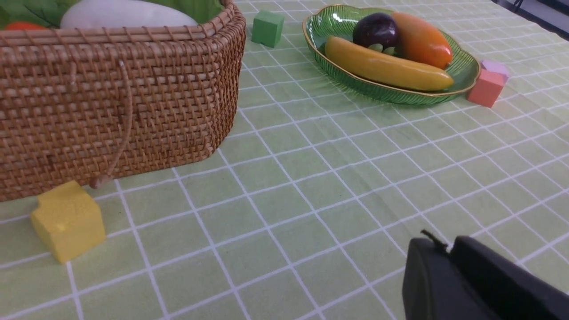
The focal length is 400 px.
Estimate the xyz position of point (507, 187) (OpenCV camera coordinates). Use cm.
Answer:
(24.6, 2.5, 45.2)

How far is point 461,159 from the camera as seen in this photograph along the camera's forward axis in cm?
47.6

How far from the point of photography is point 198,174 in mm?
366

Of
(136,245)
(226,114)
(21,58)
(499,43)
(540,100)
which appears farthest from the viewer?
(499,43)

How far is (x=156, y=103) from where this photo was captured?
30.0 cm

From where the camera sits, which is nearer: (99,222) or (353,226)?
(99,222)

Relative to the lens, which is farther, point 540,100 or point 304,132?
point 540,100

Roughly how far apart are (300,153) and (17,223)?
25.2 cm

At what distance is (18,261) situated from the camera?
0.884ft

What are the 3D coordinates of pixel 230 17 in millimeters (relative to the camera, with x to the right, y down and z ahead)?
(-46, -120, 328)

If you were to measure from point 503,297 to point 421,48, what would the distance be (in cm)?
51.9

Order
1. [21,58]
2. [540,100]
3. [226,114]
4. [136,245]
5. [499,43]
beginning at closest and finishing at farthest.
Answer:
[21,58] < [136,245] < [226,114] < [540,100] < [499,43]

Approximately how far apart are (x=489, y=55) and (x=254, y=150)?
54.7cm

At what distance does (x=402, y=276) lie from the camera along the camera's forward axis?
32.5cm

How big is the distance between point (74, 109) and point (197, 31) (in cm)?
10.1

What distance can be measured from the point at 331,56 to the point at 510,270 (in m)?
0.47

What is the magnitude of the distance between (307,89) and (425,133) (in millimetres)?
159

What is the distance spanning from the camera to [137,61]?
273 mm

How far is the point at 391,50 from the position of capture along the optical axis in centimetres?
56.6

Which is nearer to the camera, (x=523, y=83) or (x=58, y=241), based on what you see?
(x=58, y=241)

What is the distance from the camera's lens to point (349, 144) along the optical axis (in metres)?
0.45

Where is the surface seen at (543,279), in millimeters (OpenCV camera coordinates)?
(226, 101, 355)

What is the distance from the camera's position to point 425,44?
1.803ft
